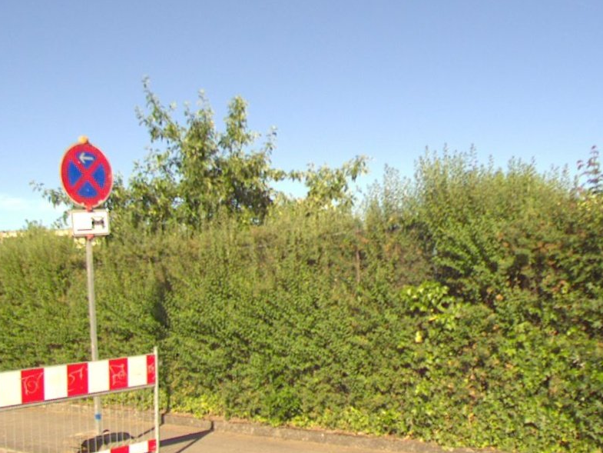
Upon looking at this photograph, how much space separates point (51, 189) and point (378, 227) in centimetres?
575

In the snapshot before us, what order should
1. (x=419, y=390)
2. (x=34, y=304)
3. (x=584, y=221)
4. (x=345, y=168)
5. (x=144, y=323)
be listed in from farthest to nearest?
(x=345, y=168) → (x=34, y=304) → (x=144, y=323) → (x=419, y=390) → (x=584, y=221)

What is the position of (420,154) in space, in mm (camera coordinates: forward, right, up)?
(7454, 1134, 651)

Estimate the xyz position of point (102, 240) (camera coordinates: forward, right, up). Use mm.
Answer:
(12478, -3250, -222)

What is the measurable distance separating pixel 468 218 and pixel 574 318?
1234mm

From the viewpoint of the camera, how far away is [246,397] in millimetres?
8376

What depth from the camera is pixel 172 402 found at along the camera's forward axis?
30.2 ft

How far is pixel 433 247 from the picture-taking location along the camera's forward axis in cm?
724

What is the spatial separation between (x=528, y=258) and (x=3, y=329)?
8226 mm

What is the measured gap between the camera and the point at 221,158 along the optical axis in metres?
11.6

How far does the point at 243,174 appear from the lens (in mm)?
11546

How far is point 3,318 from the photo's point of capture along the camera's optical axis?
11.6m

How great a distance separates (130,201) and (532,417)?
7216 mm

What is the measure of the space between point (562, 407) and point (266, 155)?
6.25 m

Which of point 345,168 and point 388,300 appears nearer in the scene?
point 388,300

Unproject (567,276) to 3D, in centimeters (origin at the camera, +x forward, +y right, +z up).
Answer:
(627, 215, -40)

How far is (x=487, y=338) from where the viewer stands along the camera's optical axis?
6669 millimetres

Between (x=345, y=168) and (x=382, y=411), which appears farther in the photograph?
(x=345, y=168)

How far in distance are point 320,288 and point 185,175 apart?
5.49 m

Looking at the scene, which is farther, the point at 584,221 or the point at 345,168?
the point at 345,168

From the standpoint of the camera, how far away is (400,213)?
7534mm

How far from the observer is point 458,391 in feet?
22.6

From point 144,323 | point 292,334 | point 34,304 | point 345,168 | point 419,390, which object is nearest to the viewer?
point 419,390
